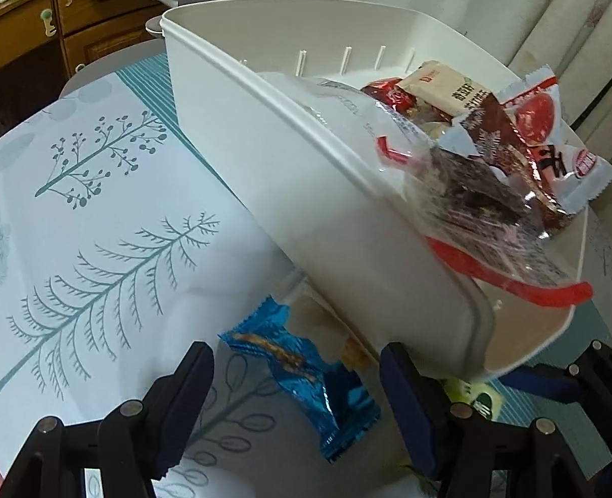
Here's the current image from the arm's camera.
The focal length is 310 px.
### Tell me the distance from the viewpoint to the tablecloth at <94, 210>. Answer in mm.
154 mm

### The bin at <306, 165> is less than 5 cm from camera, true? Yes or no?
No

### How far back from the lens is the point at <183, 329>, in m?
0.134 m

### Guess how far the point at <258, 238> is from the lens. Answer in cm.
16.8 cm

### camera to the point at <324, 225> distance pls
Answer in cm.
11.5 cm

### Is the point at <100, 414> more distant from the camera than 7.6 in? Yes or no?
No

